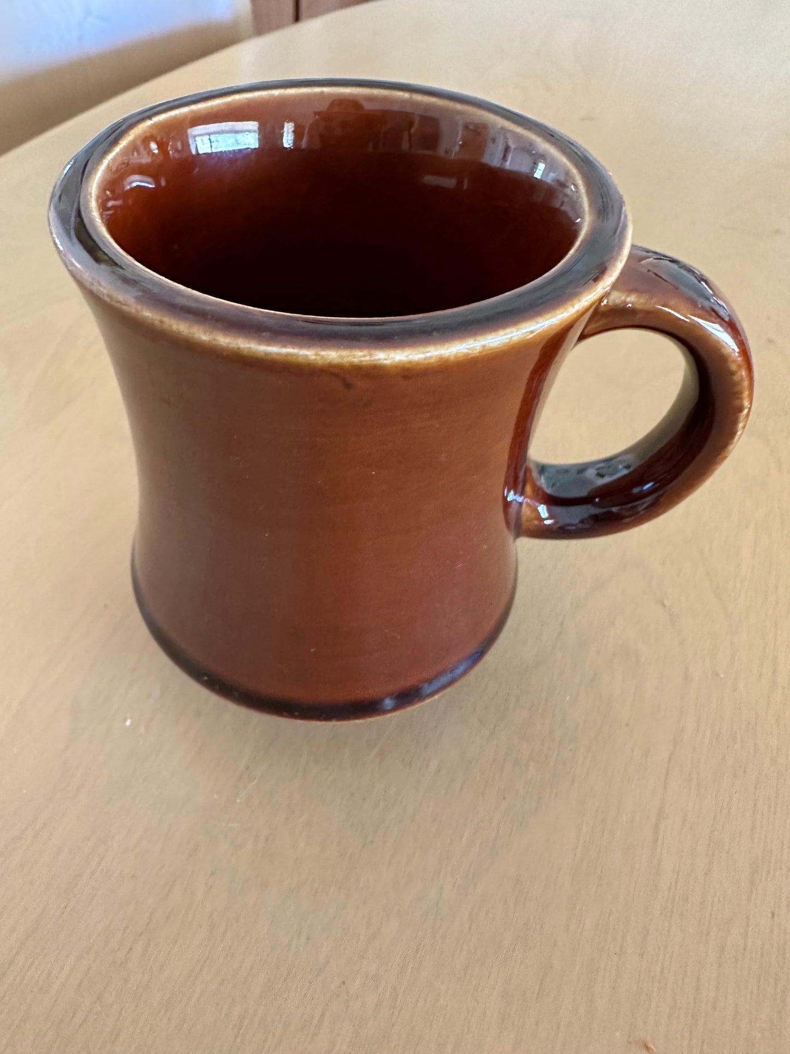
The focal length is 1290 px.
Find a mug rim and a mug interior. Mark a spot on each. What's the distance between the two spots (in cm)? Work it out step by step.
Mug rim: pixel (344, 331), depth ≈ 16.7 cm
Mug interior: pixel (338, 199), depth ≈ 23.4 cm
Gap in the image plane ≈ 3.4 cm
Depth gap = 23.4 − 16.7 = 6.7 cm
Straight-line distance = √(gap in the image plane² + depth gap²) = √(3.4² + 6.7²) = 7.5 cm
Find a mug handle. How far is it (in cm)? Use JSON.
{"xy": [680, 427], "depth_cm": 22.4}
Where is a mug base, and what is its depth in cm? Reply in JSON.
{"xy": [312, 708], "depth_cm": 22.0}
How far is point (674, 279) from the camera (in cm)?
19.7
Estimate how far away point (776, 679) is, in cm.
24.6
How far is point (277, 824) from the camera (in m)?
0.220
